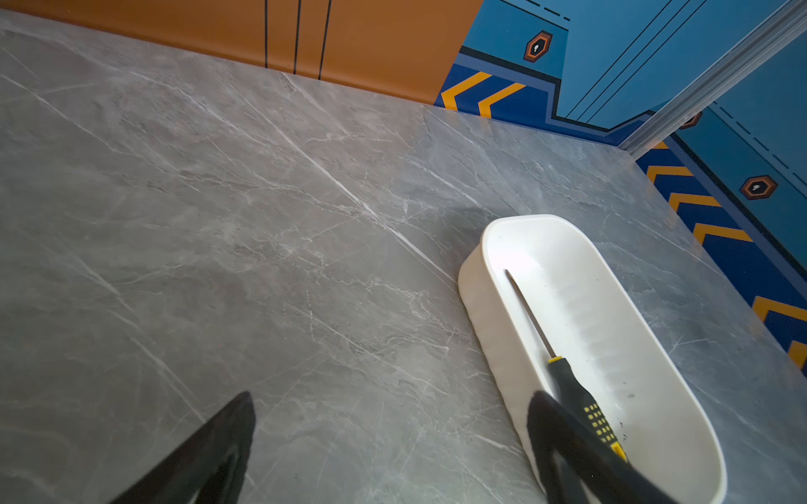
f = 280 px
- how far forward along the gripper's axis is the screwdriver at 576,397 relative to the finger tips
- approximately 110 millimeters
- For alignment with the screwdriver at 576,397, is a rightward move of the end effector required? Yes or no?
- yes
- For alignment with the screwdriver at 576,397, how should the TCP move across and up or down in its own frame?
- right by 168 millimeters and down by 144 millimeters
